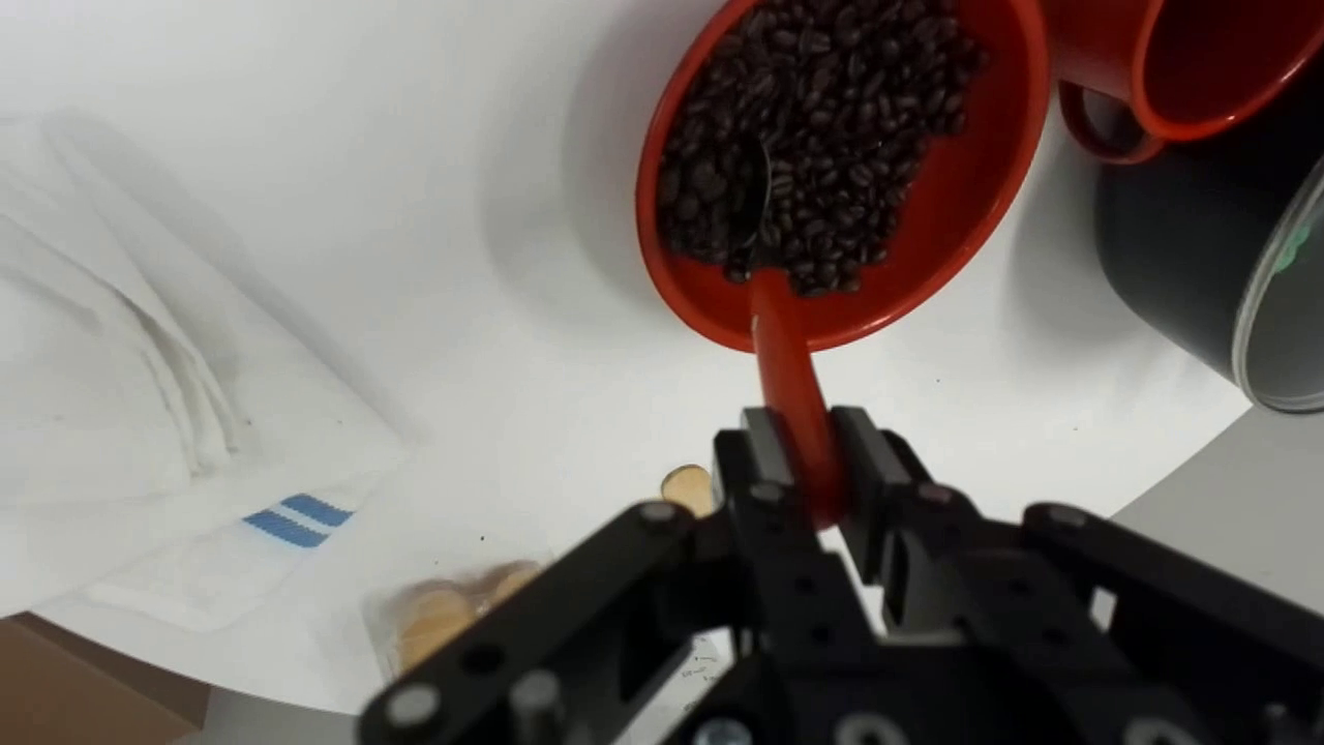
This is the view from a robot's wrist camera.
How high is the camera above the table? Around 279 mm
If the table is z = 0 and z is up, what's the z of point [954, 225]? Around 48 mm
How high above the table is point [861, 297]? Around 45 mm
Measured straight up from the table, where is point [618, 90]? Around 0 mm
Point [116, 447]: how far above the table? Around 23 mm
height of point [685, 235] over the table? Around 35 mm
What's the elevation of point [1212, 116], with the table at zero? Around 75 mm
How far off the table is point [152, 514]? Around 17 mm
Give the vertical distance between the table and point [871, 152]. Around 29 mm
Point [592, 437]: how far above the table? Around 0 mm
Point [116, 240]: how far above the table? Around 15 mm
